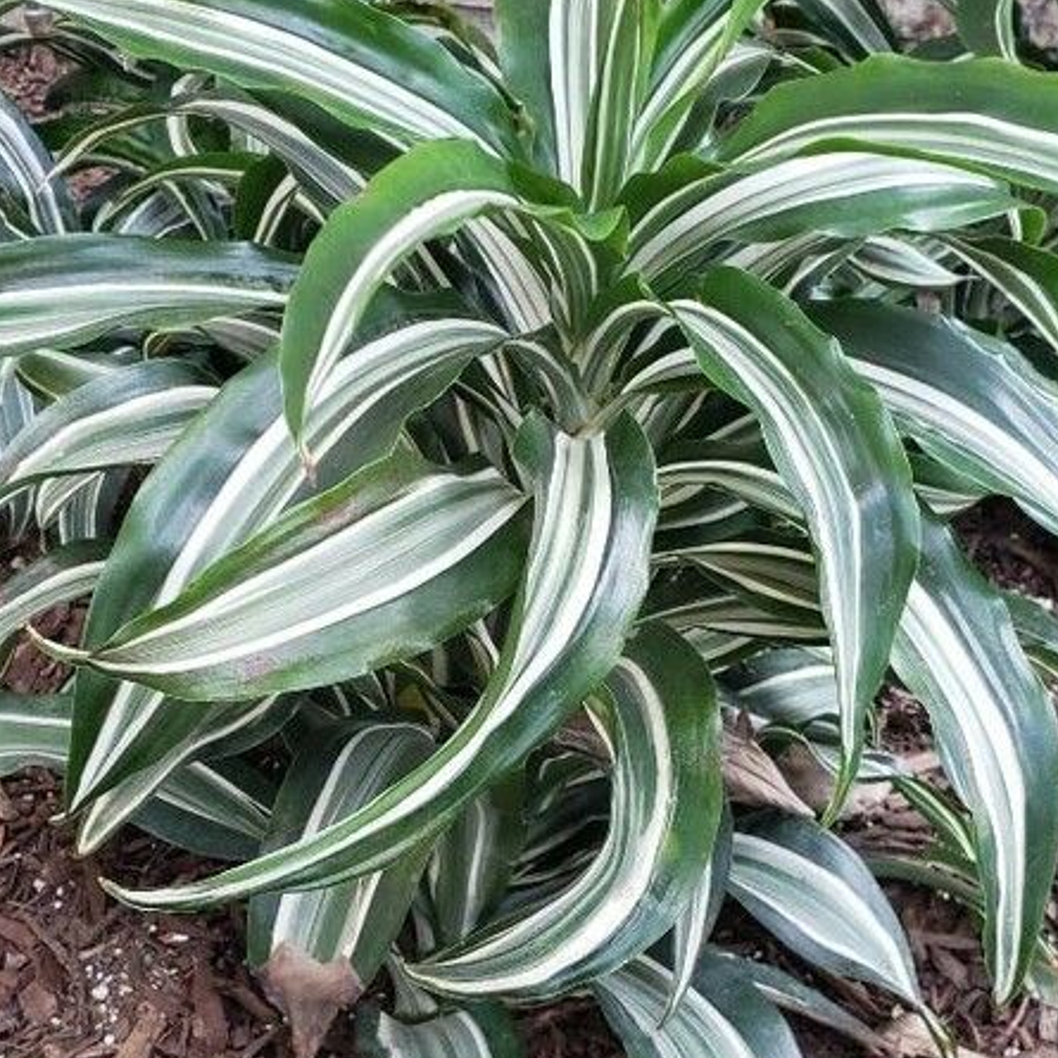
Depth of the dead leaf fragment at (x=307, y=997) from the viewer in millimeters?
955
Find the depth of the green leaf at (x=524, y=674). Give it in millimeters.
765
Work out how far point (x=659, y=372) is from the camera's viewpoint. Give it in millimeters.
824
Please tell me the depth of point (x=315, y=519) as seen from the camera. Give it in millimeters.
785
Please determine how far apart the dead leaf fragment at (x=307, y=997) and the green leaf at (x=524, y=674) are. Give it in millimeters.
253
